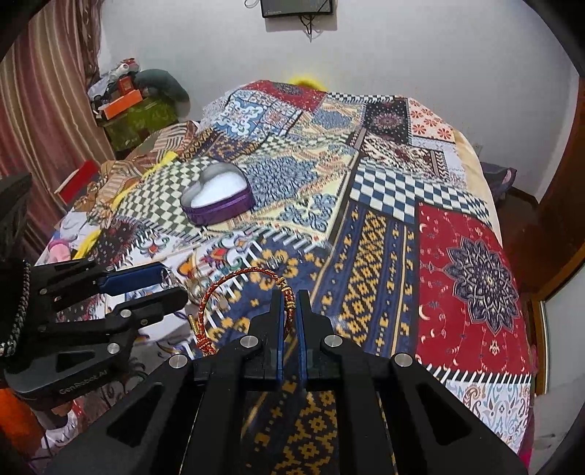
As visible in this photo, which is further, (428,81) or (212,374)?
(428,81)

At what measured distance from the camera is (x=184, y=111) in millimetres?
1462

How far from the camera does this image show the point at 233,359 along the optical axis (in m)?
0.067

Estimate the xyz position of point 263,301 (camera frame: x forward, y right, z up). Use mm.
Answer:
(169, -16, -46)

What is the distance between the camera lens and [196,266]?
0.202m

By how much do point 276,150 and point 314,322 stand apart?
1.436 ft

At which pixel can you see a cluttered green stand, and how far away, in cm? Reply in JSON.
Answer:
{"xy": [139, 109], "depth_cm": 110.0}

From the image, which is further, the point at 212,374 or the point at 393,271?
the point at 393,271

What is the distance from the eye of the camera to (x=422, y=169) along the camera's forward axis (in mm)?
374

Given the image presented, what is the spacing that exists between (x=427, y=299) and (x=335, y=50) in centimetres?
138.2

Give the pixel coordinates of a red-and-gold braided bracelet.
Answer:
(234,274)

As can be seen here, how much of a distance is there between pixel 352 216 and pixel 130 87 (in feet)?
5.352

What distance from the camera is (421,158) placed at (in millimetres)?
427

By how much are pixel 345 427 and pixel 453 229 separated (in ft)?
0.866

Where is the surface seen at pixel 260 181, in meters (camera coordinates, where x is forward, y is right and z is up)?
(0.327, -0.036, 0.089)

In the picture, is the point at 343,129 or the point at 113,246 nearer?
the point at 113,246

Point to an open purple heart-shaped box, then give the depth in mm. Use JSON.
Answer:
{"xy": [219, 214], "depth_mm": 281}

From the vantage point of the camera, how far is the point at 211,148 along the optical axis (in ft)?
1.604

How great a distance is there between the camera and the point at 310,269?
186mm

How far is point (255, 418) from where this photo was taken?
3.73 inches
